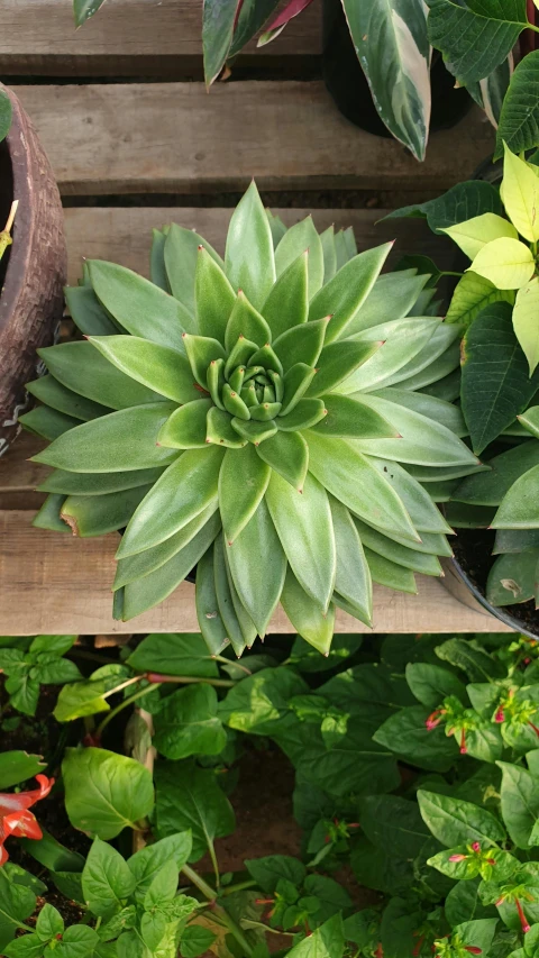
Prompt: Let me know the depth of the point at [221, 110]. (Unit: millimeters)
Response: Around 884mm.

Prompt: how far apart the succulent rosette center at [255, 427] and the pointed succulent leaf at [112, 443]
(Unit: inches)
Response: That's roughly 3in.

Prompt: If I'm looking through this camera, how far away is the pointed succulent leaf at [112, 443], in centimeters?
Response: 67cm, roughly.

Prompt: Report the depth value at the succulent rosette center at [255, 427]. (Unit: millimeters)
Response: Around 655mm.

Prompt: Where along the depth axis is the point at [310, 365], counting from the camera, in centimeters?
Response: 65cm from the camera.

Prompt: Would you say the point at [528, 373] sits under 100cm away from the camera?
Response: Yep

